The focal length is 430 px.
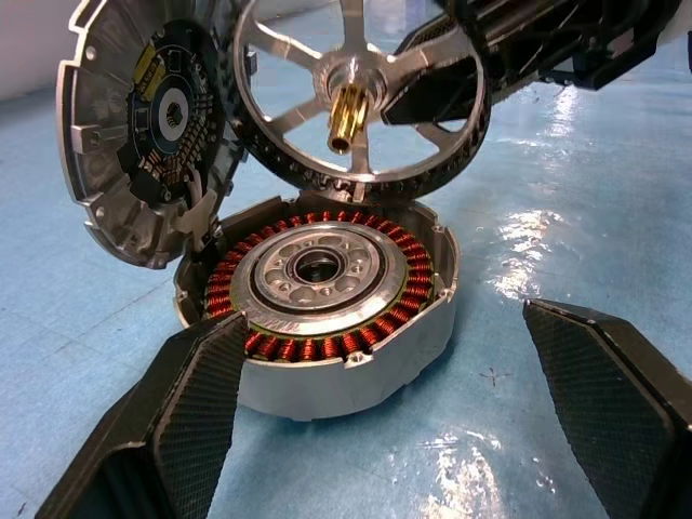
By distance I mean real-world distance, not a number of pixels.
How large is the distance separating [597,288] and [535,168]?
0.322 ft

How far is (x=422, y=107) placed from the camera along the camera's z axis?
5.53 inches

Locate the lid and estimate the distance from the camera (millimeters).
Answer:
(140,135), 108 millimeters

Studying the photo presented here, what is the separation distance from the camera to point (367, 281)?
0.134 m

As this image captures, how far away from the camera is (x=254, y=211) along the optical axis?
0.166 metres

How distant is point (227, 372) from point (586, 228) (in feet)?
0.578

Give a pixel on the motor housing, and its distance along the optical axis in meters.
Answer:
(323, 315), 0.126 meters

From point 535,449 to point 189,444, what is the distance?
0.311 feet

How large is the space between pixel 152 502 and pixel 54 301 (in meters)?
0.160

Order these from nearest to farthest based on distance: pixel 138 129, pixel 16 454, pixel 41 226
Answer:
pixel 138 129, pixel 16 454, pixel 41 226

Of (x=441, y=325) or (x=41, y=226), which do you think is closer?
(x=441, y=325)

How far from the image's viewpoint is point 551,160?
0.803 feet

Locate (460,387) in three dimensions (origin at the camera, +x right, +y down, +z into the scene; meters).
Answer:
(0.036, 0.039, 0.134)

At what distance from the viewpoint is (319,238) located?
152 mm

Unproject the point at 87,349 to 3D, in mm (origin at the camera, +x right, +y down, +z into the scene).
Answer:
(-99, 33, 162)

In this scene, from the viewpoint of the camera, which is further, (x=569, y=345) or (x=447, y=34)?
(x=447, y=34)

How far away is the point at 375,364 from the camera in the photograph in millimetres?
110

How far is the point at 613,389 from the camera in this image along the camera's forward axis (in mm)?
71

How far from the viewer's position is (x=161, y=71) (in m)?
0.109
